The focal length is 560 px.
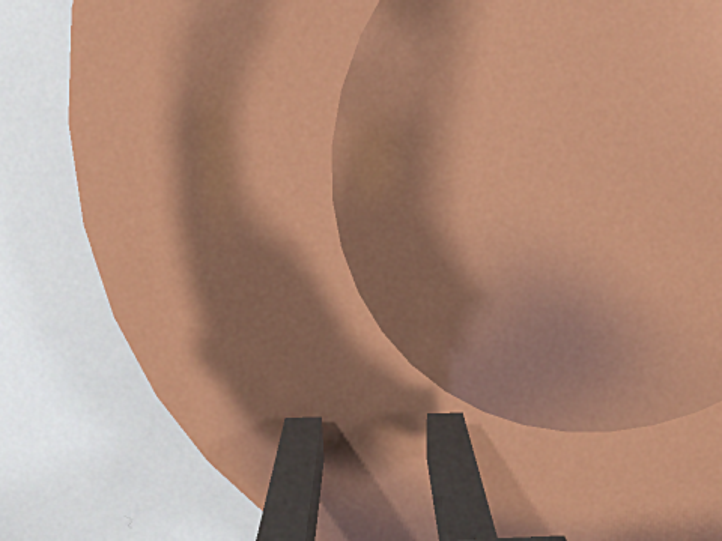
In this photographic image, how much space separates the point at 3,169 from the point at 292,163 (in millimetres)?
68

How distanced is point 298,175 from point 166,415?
77mm

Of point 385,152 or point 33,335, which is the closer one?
point 385,152

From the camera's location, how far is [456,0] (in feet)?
0.389

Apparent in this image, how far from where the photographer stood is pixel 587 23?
0.391 feet

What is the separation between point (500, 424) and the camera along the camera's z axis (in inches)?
5.92

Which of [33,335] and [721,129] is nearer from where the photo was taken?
[721,129]

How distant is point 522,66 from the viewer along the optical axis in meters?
0.122

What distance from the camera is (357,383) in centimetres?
14.3

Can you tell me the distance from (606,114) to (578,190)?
1.8 cm

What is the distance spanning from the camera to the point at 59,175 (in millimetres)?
136

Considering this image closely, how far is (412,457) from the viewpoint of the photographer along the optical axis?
0.148 metres

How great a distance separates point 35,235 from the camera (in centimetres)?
14.1

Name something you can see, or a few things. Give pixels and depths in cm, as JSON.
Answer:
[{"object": "plate", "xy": [501, 251], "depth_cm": 13.6}]

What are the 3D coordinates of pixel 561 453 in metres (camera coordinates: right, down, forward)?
(0.055, 0.050, 0.151)

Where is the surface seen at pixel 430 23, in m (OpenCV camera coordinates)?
(0.015, -0.053, 0.120)

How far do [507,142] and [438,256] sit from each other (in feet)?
0.103
